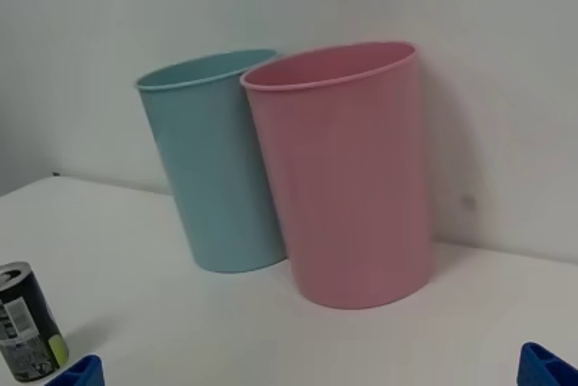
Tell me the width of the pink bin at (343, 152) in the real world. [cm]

Around 14.4 centimeters across.

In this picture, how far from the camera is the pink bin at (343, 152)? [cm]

It's roughly 46.6 centimeters from the lens.

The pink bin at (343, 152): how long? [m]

It measures roughly 0.268 meters.

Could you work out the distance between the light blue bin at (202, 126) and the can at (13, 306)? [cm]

About 23.8 centimeters, straight-line.

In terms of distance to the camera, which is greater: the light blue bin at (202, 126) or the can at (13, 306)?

The light blue bin is deeper.

